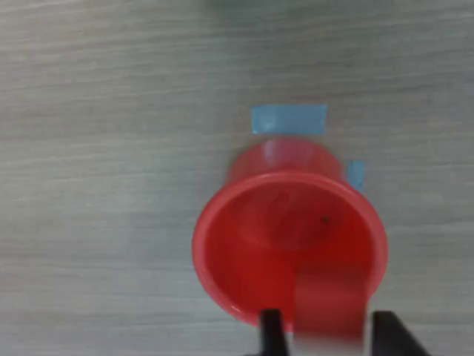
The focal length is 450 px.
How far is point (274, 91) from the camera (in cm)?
26.3
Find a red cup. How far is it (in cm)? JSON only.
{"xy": [286, 214], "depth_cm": 28.6}
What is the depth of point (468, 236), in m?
0.29
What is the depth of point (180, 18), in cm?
25.1
